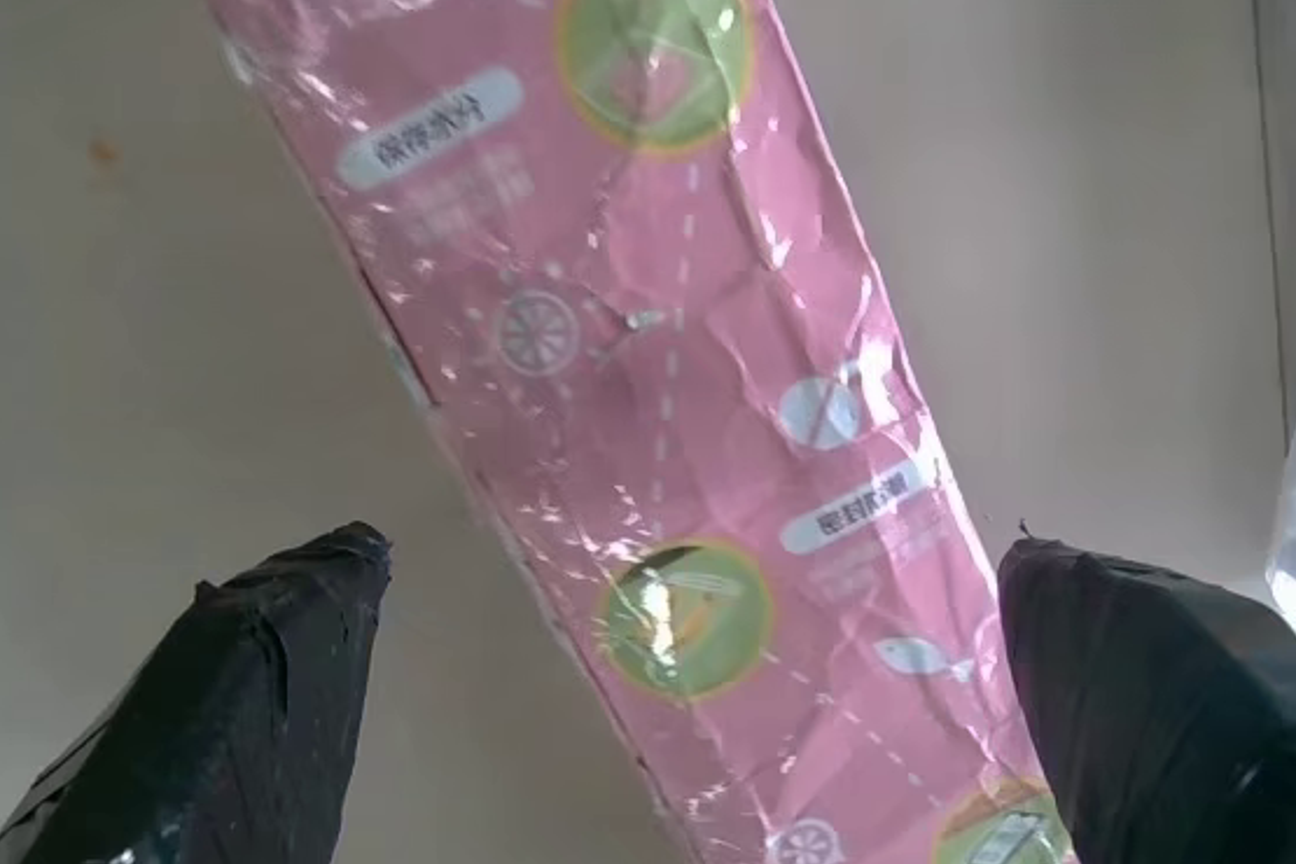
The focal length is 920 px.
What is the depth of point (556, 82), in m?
0.098
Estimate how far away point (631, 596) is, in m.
0.120
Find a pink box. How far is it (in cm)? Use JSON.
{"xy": [554, 134], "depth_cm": 10.0}
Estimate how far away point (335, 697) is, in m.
0.085
